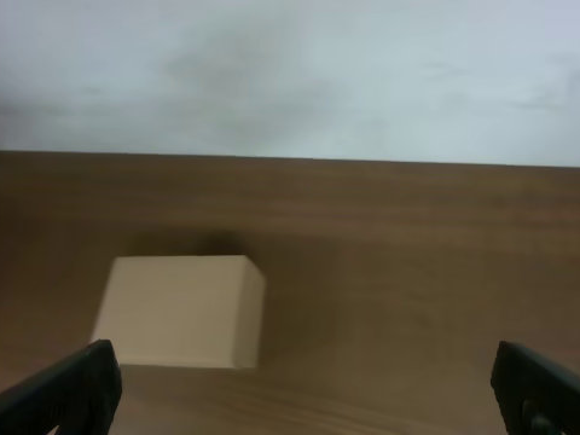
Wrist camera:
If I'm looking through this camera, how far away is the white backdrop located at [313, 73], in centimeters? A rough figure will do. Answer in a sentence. The white backdrop located at [313, 73] appears at a camera distance of 53 centimeters.
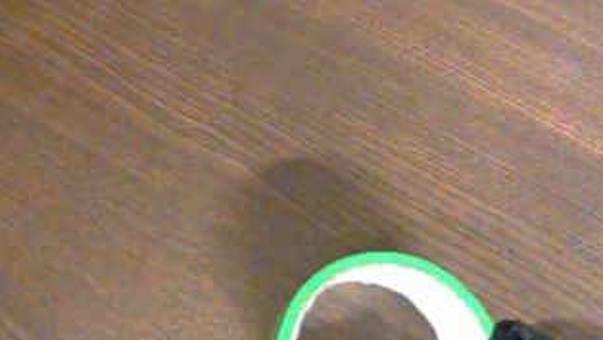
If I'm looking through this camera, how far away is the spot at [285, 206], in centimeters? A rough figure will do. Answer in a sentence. The spot at [285, 206] appears at a camera distance of 33 centimeters.
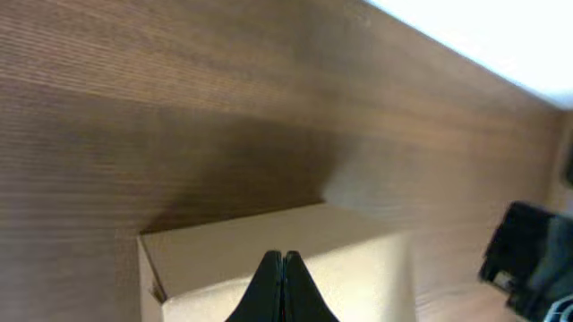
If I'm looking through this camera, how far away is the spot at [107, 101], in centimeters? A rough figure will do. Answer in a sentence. The spot at [107, 101] appears at a camera distance of 20 centimeters.
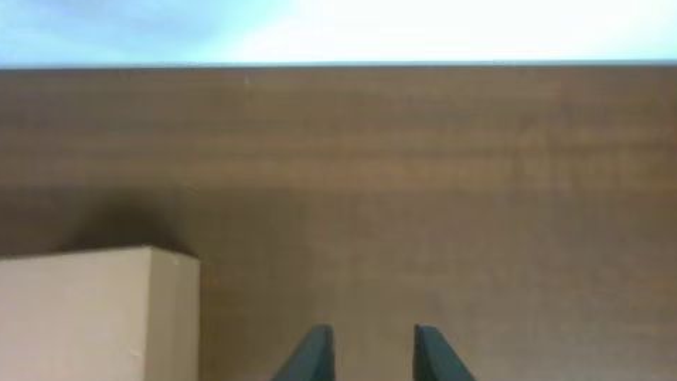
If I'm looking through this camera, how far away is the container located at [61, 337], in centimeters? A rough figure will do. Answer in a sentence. The container located at [61, 337] appears at a camera distance of 37 centimeters.
